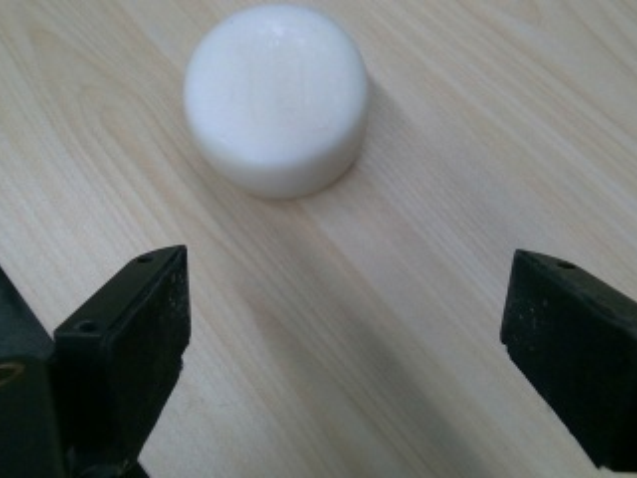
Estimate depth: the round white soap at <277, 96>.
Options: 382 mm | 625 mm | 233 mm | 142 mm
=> 142 mm
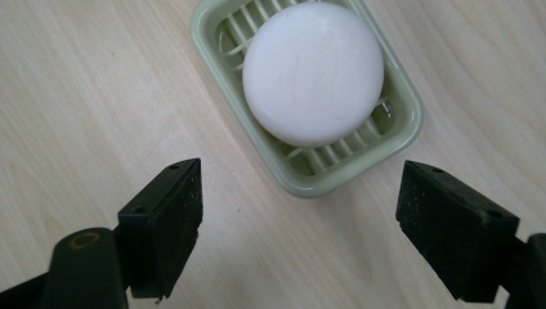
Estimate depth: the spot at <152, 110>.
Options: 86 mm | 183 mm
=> 183 mm
